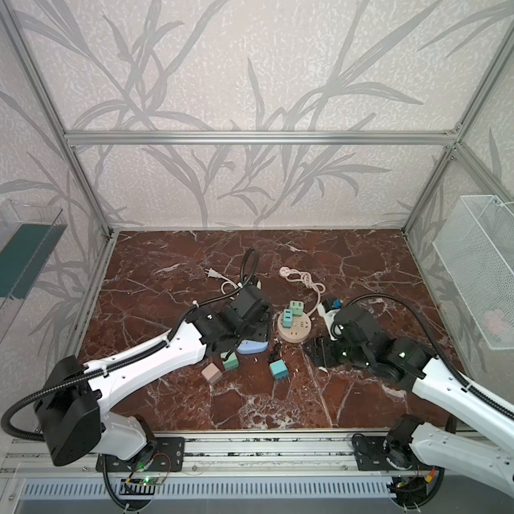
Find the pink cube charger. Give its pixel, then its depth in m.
(212, 374), 0.854 m
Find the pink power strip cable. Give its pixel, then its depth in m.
(292, 276), 1.096 m
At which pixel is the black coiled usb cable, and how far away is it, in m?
(276, 354), 0.907 m
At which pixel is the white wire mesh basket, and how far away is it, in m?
(503, 297), 0.802 m
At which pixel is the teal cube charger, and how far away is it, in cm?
(280, 372), 86.2 cm
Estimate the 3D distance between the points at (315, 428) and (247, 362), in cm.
24.2
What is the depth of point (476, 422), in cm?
46.9
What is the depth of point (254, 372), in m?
0.885
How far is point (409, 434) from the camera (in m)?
0.647
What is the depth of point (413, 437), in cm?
63.5
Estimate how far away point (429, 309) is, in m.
1.022
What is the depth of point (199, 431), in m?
0.799
